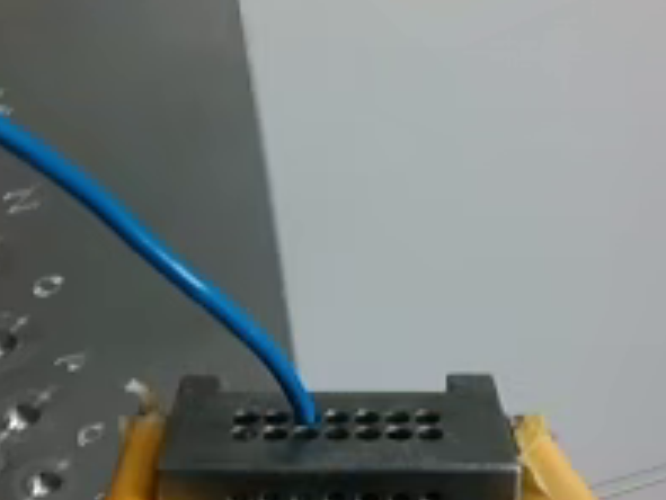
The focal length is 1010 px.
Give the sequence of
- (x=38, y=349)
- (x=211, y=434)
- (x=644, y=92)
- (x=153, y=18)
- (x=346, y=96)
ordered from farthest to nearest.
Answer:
(x=644, y=92) → (x=346, y=96) → (x=38, y=349) → (x=153, y=18) → (x=211, y=434)

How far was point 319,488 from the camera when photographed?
0.113 meters

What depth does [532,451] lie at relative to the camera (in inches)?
4.88

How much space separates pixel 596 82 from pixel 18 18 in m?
0.307

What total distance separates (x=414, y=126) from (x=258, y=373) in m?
0.211

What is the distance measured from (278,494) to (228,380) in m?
0.122

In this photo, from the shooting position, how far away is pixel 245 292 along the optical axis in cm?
22.4

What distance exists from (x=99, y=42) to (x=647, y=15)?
0.992 ft

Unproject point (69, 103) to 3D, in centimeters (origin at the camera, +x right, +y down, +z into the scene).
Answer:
(-5.0, -2.8, 19.4)

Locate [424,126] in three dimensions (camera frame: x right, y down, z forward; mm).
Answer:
(38, -51, 425)

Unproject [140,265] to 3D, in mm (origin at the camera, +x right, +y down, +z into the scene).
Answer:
(-40, 3, 213)

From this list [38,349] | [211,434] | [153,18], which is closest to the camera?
[211,434]

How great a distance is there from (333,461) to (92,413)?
0.125 meters

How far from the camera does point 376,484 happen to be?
11.3cm

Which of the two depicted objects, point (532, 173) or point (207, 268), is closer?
point (207, 268)

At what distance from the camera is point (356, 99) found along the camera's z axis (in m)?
0.413

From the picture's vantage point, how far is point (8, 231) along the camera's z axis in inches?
7.93

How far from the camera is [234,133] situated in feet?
0.678

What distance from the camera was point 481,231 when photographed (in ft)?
1.497

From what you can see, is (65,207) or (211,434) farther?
(65,207)

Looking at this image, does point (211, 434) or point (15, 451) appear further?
point (15, 451)

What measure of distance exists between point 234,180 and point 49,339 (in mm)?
52

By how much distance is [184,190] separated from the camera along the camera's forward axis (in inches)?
8.23
